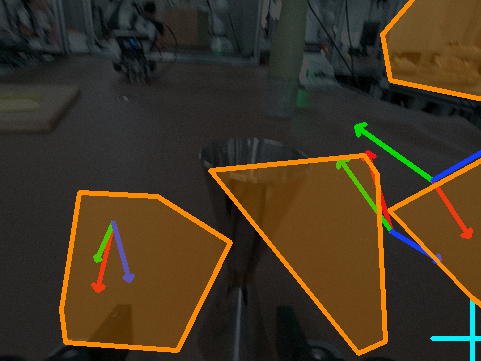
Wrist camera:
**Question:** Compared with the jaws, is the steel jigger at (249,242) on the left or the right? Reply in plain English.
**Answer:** For alignment with the steel jigger at (249,242), the direction of travel is right.

